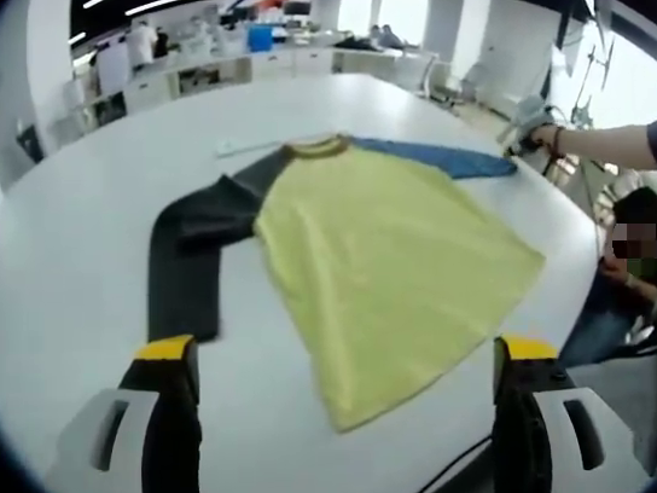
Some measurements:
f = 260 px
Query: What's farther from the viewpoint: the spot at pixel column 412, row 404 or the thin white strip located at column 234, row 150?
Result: The thin white strip located at column 234, row 150.
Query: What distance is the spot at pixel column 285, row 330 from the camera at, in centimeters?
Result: Approx. 23.2 cm.
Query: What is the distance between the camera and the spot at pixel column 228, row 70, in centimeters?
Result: Approx. 339.8 cm.
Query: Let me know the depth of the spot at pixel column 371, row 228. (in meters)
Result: Approx. 0.324 m.
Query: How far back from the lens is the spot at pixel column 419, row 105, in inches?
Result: Approx. 28.8 in.
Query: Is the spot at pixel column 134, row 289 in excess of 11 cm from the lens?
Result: Yes.
